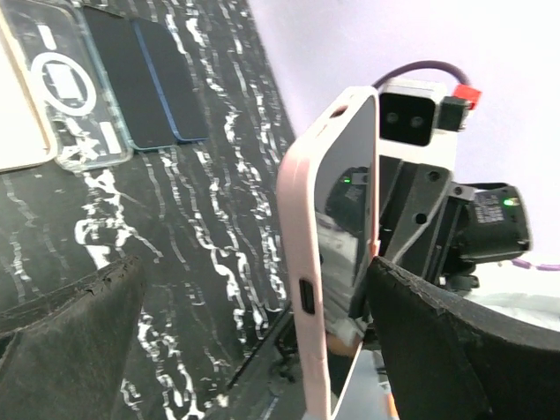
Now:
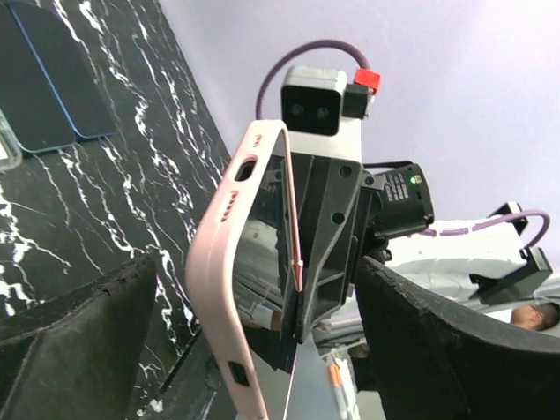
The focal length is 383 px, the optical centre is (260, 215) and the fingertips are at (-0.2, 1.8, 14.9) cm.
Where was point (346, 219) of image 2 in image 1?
[428, 221]
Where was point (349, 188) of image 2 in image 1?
[436, 192]
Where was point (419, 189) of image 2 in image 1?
[514, 212]
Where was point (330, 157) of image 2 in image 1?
[419, 163]
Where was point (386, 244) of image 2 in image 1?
[473, 269]
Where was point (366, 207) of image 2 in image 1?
[452, 219]
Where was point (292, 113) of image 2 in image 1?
[386, 120]
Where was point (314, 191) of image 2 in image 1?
[399, 195]
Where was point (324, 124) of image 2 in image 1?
[416, 134]
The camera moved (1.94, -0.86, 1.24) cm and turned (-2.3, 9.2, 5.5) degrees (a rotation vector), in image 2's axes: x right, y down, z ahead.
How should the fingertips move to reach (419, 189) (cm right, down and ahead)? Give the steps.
Match in image 1: (514, 212)
Lens distortion: small, but the point shifts too little to triangulate reliably
Estimated depth ~ 31.9 cm
Right of the camera = (x - centre x) * depth / focal length = (419 - 260) * 31.9 / 383 = 13.2 cm
Down from the camera = (y - centre y) * depth / focal length = (189 - 215) * 31.9 / 383 = -2.2 cm
From the fingertips = (right, down, depth) - fingertips = (13.2, -2.2, 31.9) - (-0.2, 1.8, 14.9) = (13.4, -4.0, 17.0) cm
Would the fingertips close on that exact spot? no
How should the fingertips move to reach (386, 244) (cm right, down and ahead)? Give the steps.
Match in image 1: (473, 269)
Lens distortion: small, but the point shifts too little to triangulate reliably
Estimated depth ~ 38.3 cm
Right of the camera = (x - centre x) * depth / focal length = (386 - 260) * 38.3 / 383 = 12.6 cm
Down from the camera = (y - centre y) * depth / focal length = (244 - 215) * 38.3 / 383 = 2.9 cm
From the fingertips = (right, down, depth) - fingertips = (12.6, 2.9, 38.3) - (-0.2, 1.8, 14.9) = (12.8, 1.1, 23.4) cm
Would the fingertips close on that exact spot? no
